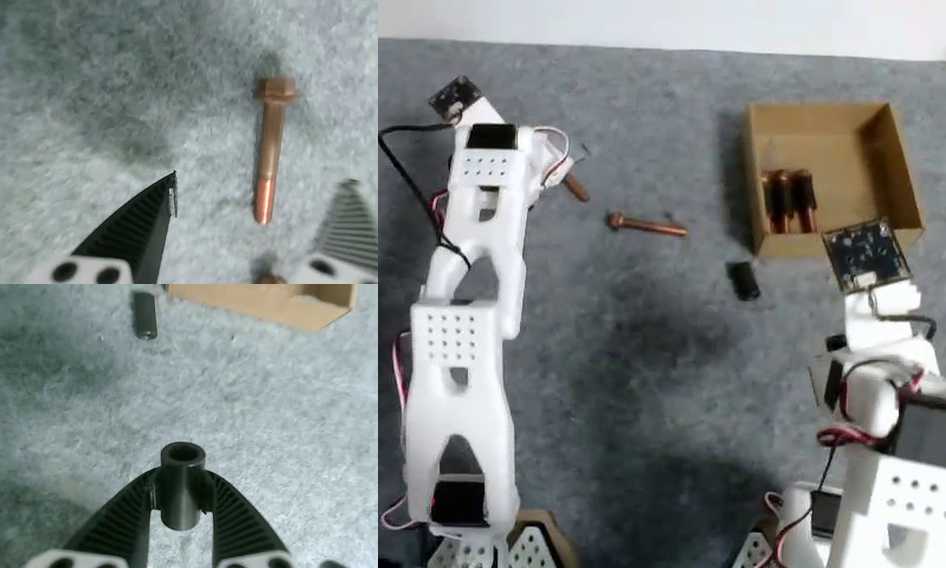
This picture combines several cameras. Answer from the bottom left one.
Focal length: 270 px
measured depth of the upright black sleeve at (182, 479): 107mm
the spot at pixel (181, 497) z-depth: 110mm
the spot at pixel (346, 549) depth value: 262mm
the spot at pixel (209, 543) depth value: 238mm
